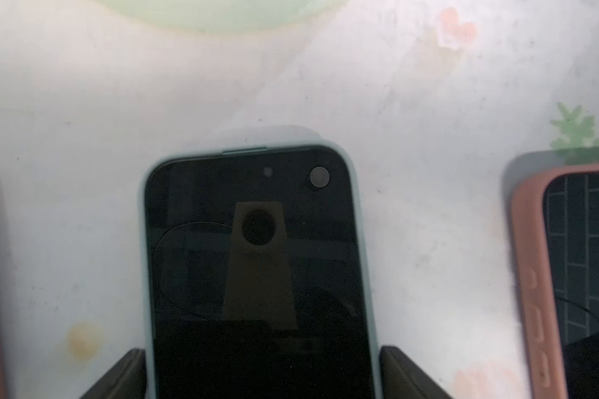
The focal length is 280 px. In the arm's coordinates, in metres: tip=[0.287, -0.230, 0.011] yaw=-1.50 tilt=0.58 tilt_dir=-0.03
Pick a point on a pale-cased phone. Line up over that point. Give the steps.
Pale-cased phone: pixel (257, 273)
Spot straight below the gripper: (262, 352)
Gap right in the image ≈ -0.002 m
Gap up in the image ≈ 0.026 m
Image right, in the arm's axes = (cos(yaw), sin(yaw)) = (cos(-1.50), sin(-1.50)) = (0.071, -0.997)
Image up, in the arm's axes = (-sin(yaw), cos(yaw)) = (0.997, 0.071)
Move = gap right · image right + gap up · image up = -0.002 · (0.071, -0.997) + 0.026 · (0.997, 0.071) = (0.026, 0.004) m
New position = tip + move = (0.287, -0.230) + (0.026, 0.004) = (0.313, -0.226) m
Length of the move = √(0.026² + 0.004²) = 0.026 m
Lined up before moving (within 0.02 m)? 0.026 ≥ 0.02, so no
